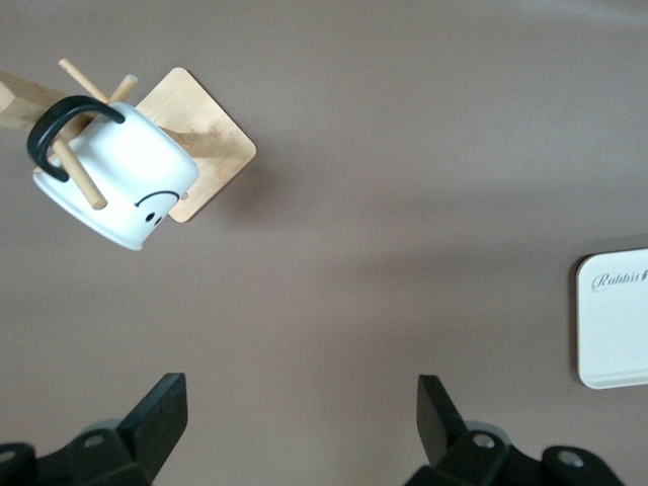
Aligning the TCP with the black handle near (64, 110) requires a shift to the left.
Pointing the fingers straight at the cup near (143, 172) calls for a shift of 128 mm left and 106 mm up.
In the end effector frame, the vertical misalignment between the approach axis and the black handle near (64, 110) is 144 mm up.
